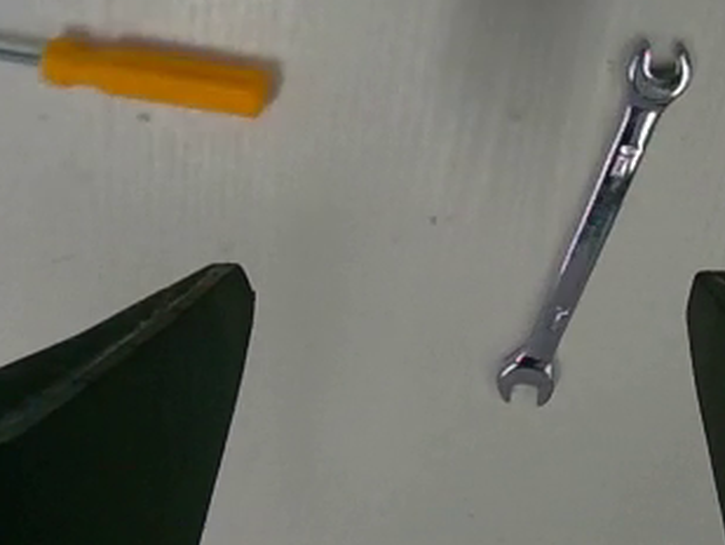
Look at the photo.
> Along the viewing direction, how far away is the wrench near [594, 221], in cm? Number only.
22
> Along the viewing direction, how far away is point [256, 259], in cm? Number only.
24
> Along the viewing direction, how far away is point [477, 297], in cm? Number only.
24
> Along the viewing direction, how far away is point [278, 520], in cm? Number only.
30
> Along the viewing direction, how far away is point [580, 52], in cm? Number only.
19
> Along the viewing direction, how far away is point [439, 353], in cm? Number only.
25
